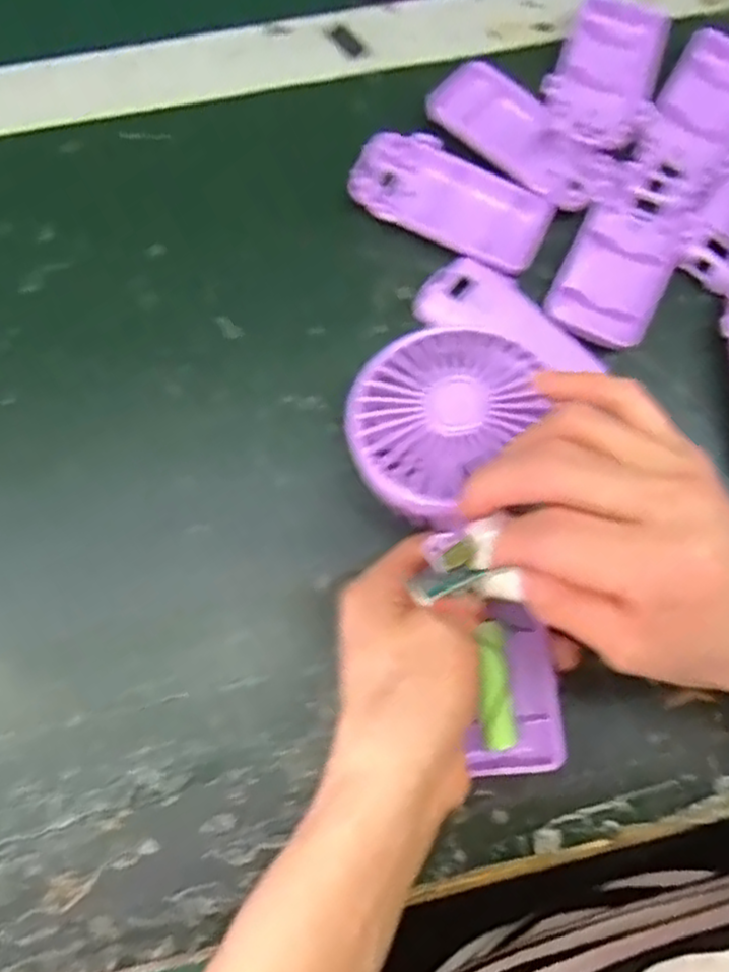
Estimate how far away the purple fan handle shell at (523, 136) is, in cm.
38.1
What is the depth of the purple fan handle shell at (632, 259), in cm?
36.8
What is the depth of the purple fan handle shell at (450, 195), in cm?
37.0
